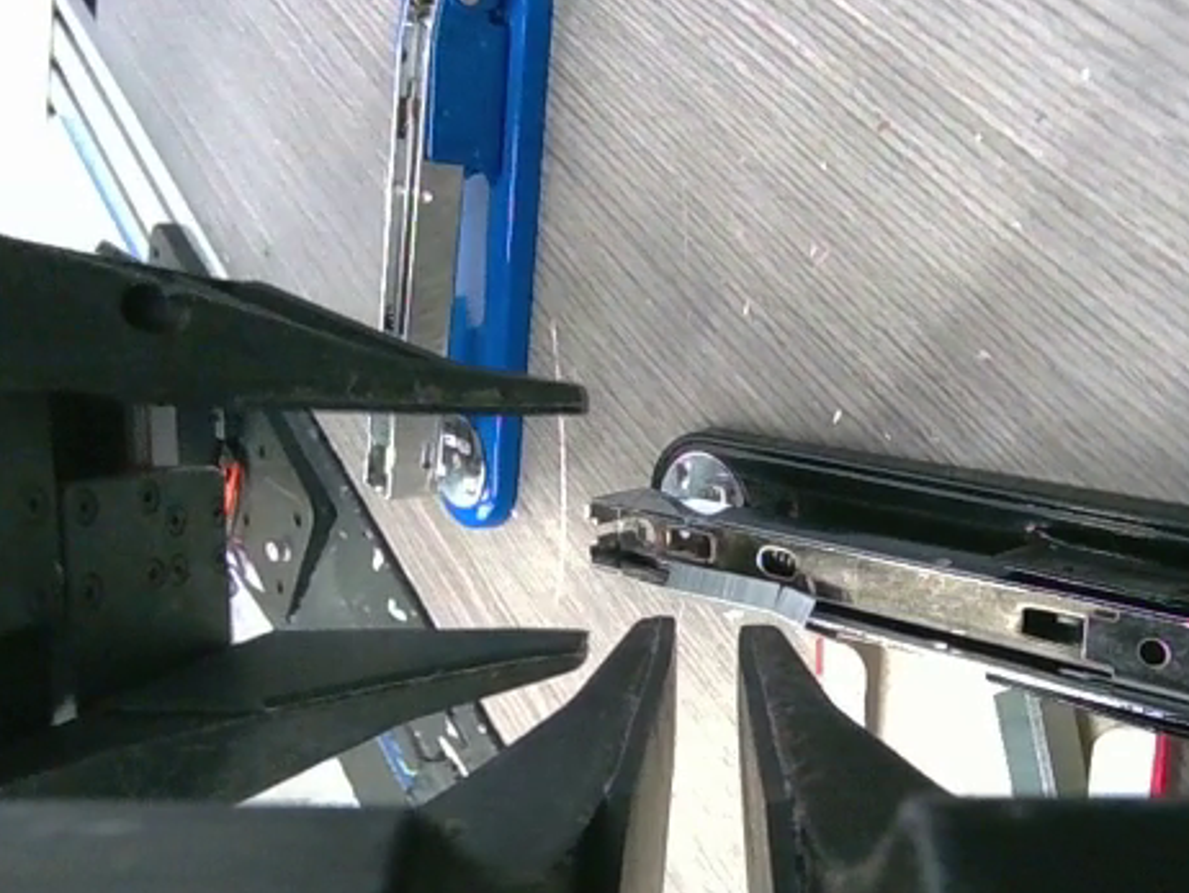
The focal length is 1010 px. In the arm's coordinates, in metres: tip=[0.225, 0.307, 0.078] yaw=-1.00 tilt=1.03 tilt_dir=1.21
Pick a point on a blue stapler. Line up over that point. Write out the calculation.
Blue stapler: pixel (472, 45)
Going straight down, the gripper lands at: (869, 603)
Gap right in the picture ≈ -0.129 m
Gap up in the picture ≈ 0.125 m
Picture right, in the arm's axes = (cos(yaw), sin(yaw)) = (cos(-1.00), sin(-1.00)) = (0.540, -0.841)
Picture up, in the arm's axes = (-sin(yaw), cos(yaw)) = (0.841, 0.540)
Move = gap right · picture right + gap up · picture up = -0.129 · (0.540, -0.841) + 0.125 · (0.841, 0.540) = (0.035, 0.176) m
Target = tip + move = (0.225, 0.307) + (0.035, 0.176) = (0.260, 0.483) m
Distance to move = √(0.035² + 0.176²) = 0.179 m
Already lined up (within 0.02 m)? 0.179 ≥ 0.02, so no
